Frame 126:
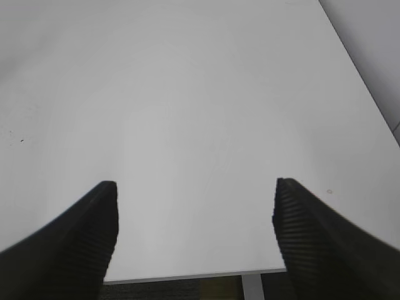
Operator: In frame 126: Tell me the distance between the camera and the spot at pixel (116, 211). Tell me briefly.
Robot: Maybe 11.8 cm.
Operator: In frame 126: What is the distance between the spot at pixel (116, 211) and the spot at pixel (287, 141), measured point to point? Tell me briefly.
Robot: I'd say 33.5 cm.
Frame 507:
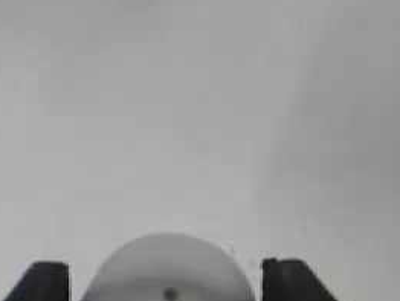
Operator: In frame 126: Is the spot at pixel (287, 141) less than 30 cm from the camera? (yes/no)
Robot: no
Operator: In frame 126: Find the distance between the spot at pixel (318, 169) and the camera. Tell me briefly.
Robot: It's about 39.1 cm away.
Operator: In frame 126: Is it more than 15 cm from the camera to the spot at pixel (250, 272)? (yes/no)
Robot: yes
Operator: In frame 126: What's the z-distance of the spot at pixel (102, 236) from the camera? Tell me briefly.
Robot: Around 10.2 cm.
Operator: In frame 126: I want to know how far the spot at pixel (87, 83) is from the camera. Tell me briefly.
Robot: It's about 48.0 cm away.
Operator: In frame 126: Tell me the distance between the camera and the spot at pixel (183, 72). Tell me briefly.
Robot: Roughly 49.7 cm.
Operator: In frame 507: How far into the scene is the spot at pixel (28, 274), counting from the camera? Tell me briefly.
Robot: The depth is 10.9 cm.
